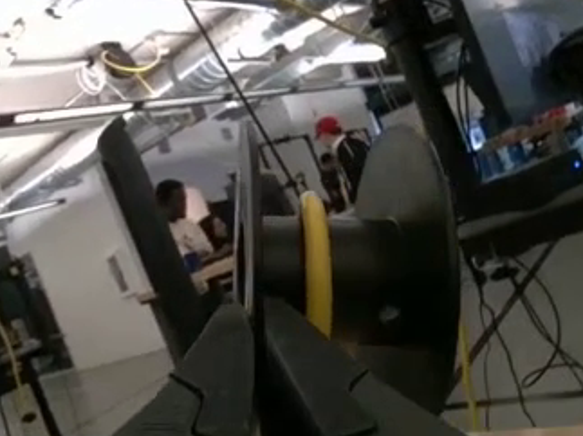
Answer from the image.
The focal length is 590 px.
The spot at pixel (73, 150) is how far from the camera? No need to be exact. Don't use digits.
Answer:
Four hundred seventy-one centimetres.
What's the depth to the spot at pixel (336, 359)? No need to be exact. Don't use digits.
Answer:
Eight centimetres.
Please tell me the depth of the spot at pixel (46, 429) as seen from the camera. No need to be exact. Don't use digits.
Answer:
Two hundred fifty-four centimetres.
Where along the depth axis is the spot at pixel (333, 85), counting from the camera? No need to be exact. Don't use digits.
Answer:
Five hundred twenty-six centimetres.
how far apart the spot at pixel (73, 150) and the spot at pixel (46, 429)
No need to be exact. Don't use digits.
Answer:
Two hundred seventy-six centimetres.
